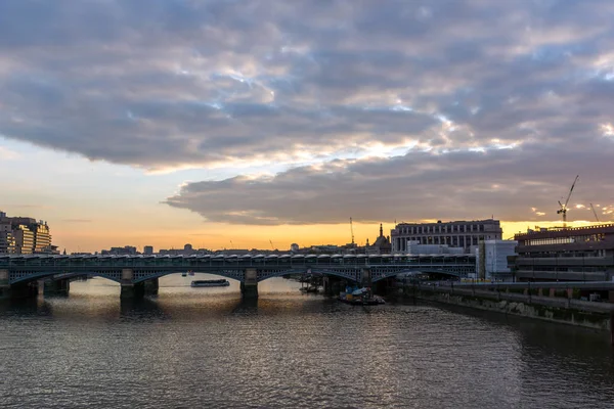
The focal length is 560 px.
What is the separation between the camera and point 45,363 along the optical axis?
2606 inches

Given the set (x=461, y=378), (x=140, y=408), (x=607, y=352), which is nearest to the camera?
(x=140, y=408)

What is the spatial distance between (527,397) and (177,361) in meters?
39.5

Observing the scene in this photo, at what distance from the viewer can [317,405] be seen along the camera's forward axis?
161ft

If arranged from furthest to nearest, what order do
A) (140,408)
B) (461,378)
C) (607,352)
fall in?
(607,352) > (461,378) > (140,408)

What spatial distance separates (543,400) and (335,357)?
87.5ft

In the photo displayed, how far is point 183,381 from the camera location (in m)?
57.6

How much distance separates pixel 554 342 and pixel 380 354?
86.7 feet

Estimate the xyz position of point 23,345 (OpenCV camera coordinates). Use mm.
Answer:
(-40208, 19923, 78938)

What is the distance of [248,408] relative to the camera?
159ft

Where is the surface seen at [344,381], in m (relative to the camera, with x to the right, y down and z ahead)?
(3.86, 18.37, 57.69)

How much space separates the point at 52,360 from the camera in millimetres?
68062

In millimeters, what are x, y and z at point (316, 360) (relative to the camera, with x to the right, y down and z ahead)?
(1194, 19175, 68500)

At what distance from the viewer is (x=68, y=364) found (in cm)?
6588

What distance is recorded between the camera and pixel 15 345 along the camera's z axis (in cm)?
7875

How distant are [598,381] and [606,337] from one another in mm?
26459

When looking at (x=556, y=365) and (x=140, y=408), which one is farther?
(x=556, y=365)

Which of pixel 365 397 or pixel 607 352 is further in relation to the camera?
pixel 607 352

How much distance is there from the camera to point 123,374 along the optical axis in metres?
60.8

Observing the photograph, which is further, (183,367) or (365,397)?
(183,367)

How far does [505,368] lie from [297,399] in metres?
26.2

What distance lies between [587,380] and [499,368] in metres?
9.17

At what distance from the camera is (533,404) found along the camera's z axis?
49.9 metres
